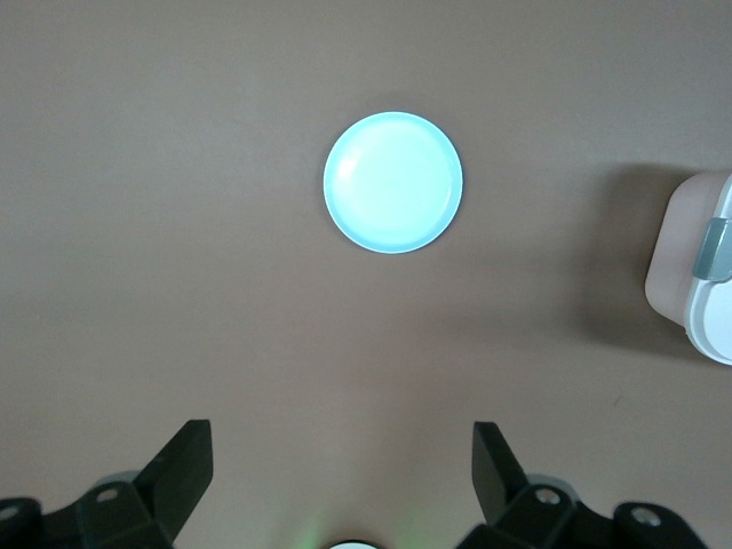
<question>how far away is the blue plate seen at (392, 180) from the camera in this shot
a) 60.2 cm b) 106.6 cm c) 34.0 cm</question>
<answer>a) 60.2 cm</answer>
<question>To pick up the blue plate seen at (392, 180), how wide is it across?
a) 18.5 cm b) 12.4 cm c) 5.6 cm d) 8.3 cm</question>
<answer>a) 18.5 cm</answer>
